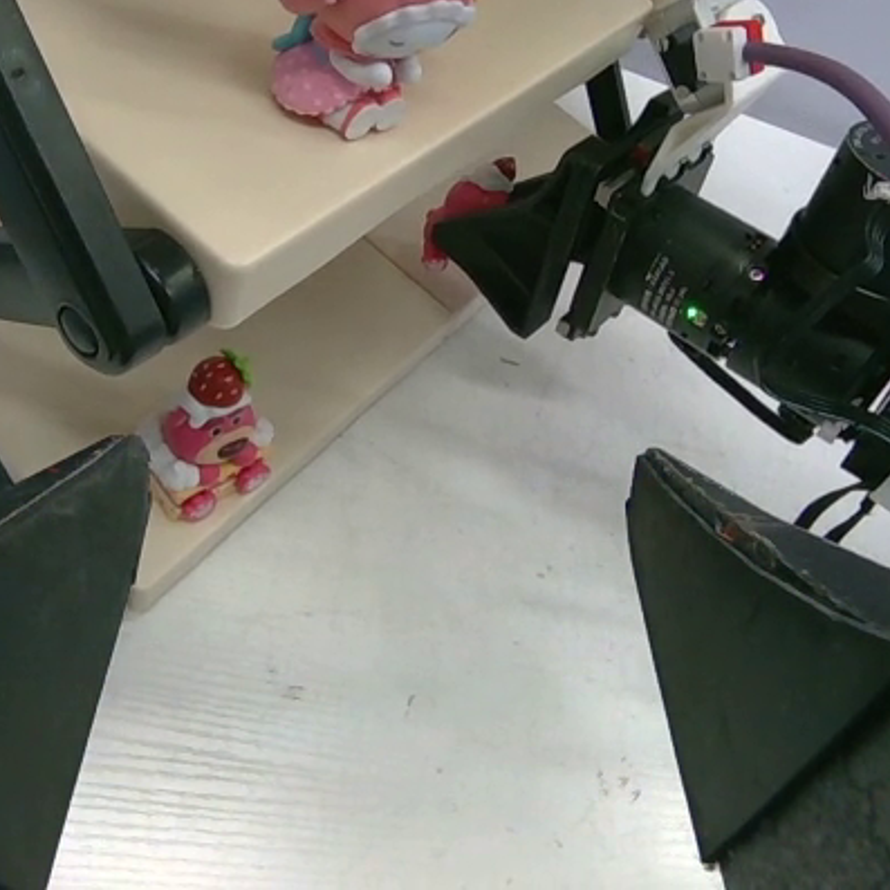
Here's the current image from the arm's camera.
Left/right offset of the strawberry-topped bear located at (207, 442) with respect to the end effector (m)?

Looks like 0.077 m to the left.

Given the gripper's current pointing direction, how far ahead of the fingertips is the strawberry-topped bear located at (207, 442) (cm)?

11.1 cm from the fingertips.

